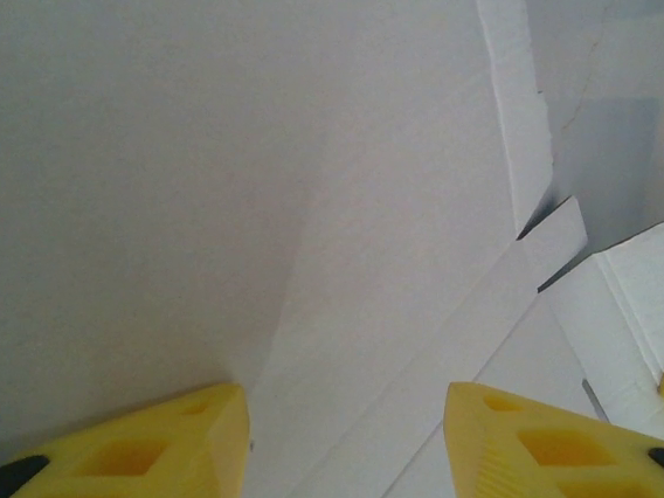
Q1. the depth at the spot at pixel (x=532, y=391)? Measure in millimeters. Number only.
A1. 189

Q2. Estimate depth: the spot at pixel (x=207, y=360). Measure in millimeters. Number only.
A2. 93

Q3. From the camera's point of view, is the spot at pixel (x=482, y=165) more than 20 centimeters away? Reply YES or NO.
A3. NO.

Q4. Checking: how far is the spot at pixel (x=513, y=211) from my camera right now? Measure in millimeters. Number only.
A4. 162

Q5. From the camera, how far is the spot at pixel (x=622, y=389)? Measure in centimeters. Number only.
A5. 20.1

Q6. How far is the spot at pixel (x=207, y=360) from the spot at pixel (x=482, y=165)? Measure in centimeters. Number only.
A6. 10.2

